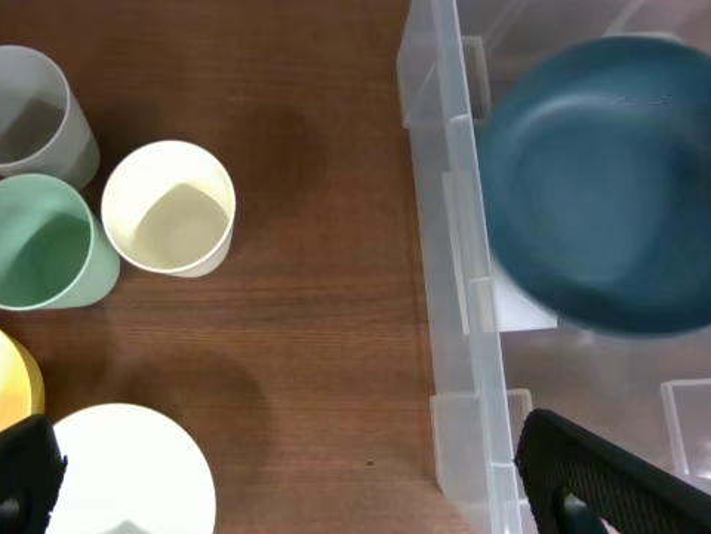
[request] Would nudging the green cup a little to the left in the camera's view make the gap between the green cup and the gripper larger or smaller?
[reply] larger
[request] Would a small move of the gripper to the camera's left take it farther from the green cup?
[reply] no
[request] If a curtain were drawn across the photo starting from the left edge, would the blue bowl at pixel (624,140) be hidden before the centre is?
[reply] no
[request] For a grab at the centre of this view, which way would the grab be too far relative to the blue bowl at pixel (624,140), left or right?
[reply] left
